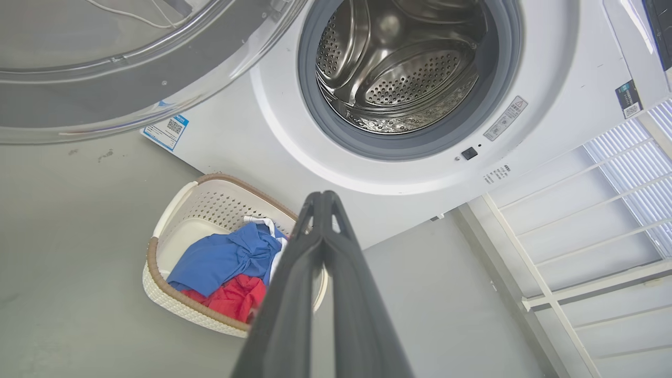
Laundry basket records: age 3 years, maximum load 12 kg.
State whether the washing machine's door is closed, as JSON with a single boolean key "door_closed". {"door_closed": false}
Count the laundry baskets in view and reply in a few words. Just one basket.
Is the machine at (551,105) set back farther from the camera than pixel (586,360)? No.
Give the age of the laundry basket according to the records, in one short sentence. The laundry basket is 3 years old.
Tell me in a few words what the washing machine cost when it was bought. Can't tell from the photo.
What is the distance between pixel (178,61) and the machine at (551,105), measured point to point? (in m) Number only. 0.525
